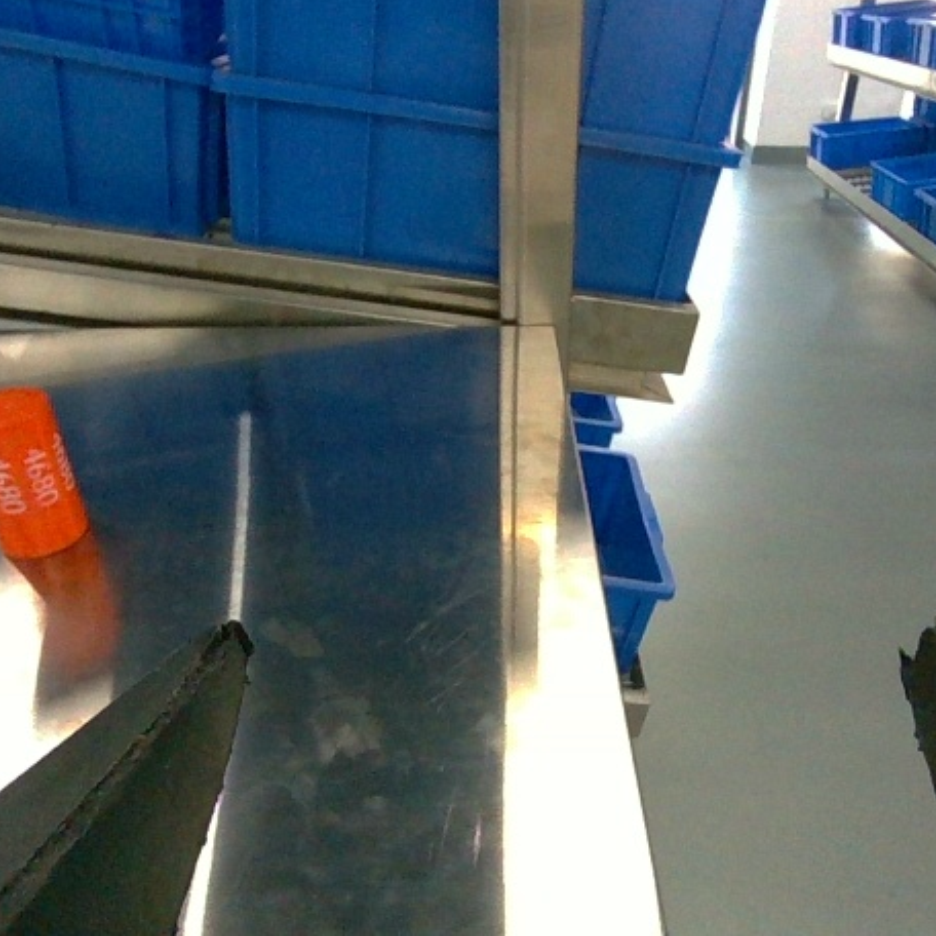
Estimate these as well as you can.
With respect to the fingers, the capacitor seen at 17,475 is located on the left.
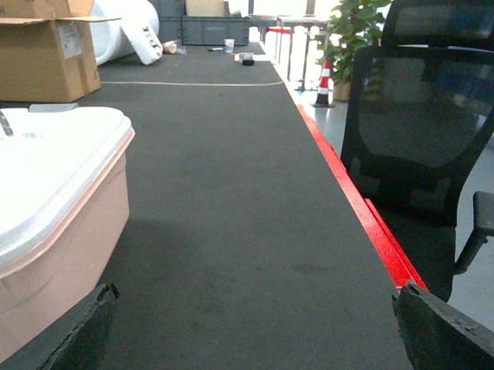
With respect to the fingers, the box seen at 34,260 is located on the left.
